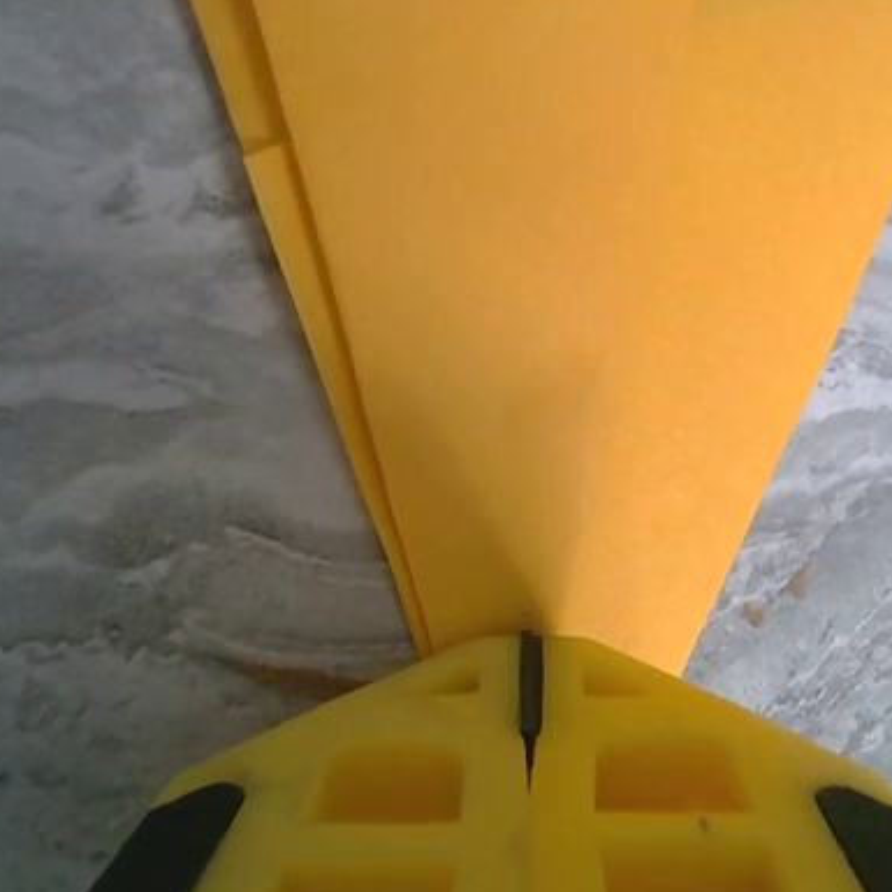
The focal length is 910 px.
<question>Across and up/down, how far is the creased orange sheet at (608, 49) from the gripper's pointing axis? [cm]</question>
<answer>right 0.7 cm, up 6.1 cm</answer>
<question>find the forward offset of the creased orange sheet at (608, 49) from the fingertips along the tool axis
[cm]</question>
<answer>around 1.4 cm</answer>
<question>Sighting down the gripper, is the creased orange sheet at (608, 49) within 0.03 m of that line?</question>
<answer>no</answer>
